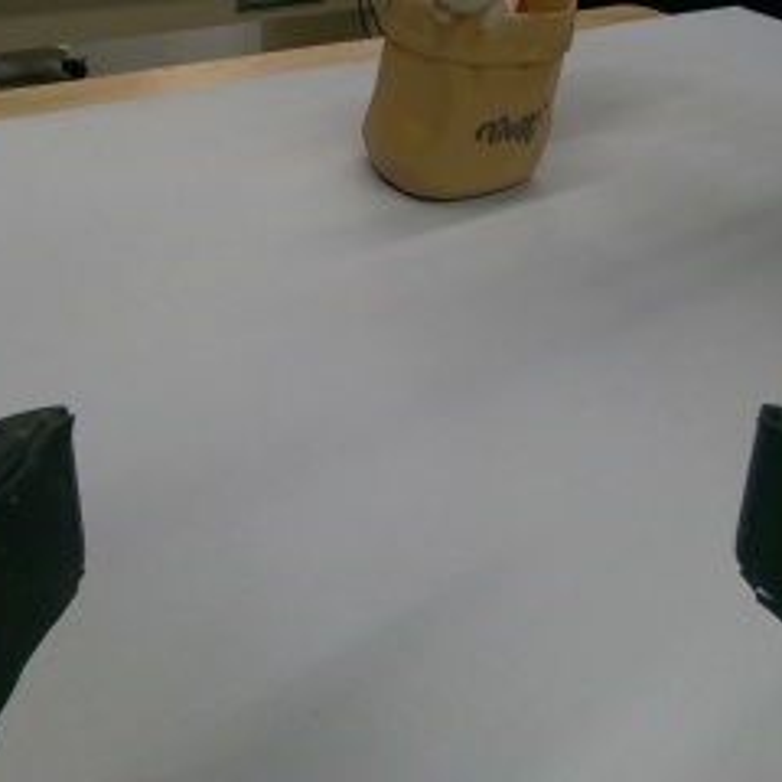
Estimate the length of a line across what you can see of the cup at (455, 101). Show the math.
Real size: about 7.7 cm
Edge pixels: (373, 101), (552, 101)
Size in the image = 552 - 373 = 179 px
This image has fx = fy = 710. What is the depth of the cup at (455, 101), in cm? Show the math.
Distance from the camera = focal length * real size / size in the image = 710 * 7.7 / 179 = 30.5 cm
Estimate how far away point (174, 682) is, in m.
0.152
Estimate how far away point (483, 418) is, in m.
0.217
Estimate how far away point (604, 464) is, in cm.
20.6
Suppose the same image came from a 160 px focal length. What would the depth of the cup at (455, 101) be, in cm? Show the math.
Distance from the camera = focal length * real size / size in the image = 160 * 7.7 / 179 = 6.9 cm
